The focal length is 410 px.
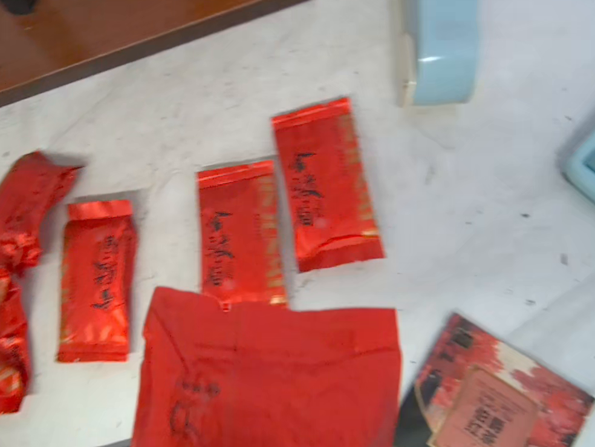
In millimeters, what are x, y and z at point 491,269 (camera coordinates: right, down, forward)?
(114, 27, 265)

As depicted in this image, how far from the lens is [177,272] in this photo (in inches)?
10.77

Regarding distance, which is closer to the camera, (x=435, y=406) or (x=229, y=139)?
(x=435, y=406)

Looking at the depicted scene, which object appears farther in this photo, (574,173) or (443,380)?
(574,173)

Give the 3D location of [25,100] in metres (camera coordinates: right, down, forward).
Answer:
(-0.232, -0.098, 0.324)

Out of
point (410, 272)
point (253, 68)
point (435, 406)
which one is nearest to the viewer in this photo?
point (435, 406)

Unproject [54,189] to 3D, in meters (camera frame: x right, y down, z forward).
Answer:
(-0.171, -0.023, 0.266)

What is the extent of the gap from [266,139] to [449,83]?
0.388 ft

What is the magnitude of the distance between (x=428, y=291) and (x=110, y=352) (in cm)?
20.7

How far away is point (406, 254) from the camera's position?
27.0cm

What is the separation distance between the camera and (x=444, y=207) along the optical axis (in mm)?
278

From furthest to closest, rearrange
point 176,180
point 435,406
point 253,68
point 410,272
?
point 253,68, point 176,180, point 410,272, point 435,406

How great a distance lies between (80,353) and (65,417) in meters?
0.042

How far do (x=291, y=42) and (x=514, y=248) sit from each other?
0.203m

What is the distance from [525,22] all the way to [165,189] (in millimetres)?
270

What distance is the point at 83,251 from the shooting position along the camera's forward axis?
265 millimetres

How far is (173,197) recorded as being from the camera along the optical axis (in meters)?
0.290

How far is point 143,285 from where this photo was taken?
0.889 feet

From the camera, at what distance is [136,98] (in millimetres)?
317

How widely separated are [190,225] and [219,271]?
0.153ft

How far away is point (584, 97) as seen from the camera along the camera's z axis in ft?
0.971

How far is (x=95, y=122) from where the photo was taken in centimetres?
31.3

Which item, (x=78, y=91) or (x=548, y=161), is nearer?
(x=548, y=161)
